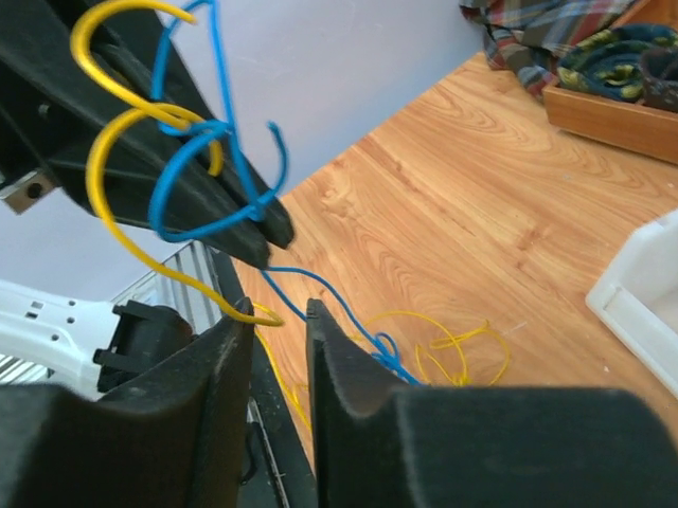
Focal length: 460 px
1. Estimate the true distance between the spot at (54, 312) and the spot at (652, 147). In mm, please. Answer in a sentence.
Between the spot at (54, 312) and the spot at (652, 147), the distance is 538mm.
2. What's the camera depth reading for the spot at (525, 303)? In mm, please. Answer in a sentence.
The distance between the lens and the spot at (525, 303) is 406mm.
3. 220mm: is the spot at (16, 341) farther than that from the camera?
Yes
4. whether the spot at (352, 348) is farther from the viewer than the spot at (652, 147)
No
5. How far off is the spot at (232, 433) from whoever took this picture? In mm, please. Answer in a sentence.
Relative to the camera, the spot at (232, 433) sits at a depth of 106mm.
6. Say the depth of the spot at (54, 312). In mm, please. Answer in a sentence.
Seen from the camera, the spot at (54, 312) lies at a depth of 362mm.
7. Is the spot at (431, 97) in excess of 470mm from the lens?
Yes
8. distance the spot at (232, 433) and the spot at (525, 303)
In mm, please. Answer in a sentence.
The spot at (232, 433) and the spot at (525, 303) sit about 352mm from each other.
